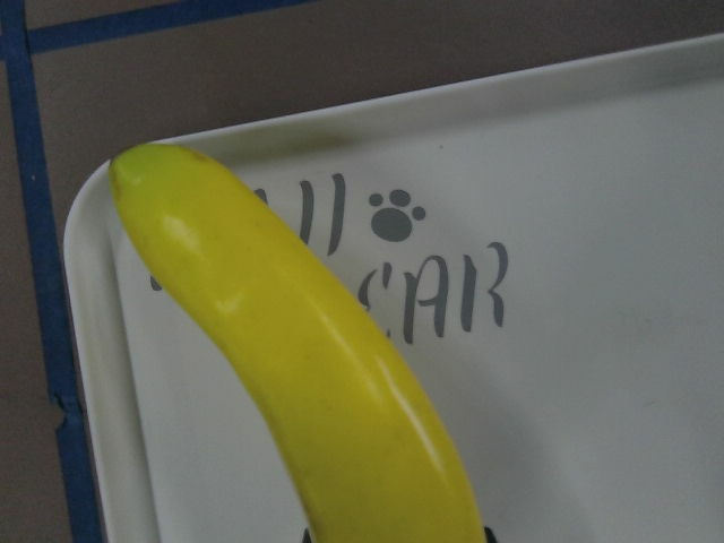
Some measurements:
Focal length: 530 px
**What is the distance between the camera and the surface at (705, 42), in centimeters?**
18.5

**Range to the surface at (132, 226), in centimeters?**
14.8

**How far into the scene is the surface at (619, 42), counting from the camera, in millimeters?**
195

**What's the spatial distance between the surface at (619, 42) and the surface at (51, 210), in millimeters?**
217

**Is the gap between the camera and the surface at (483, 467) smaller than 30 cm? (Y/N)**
Y

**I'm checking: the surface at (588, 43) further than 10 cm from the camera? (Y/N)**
Y

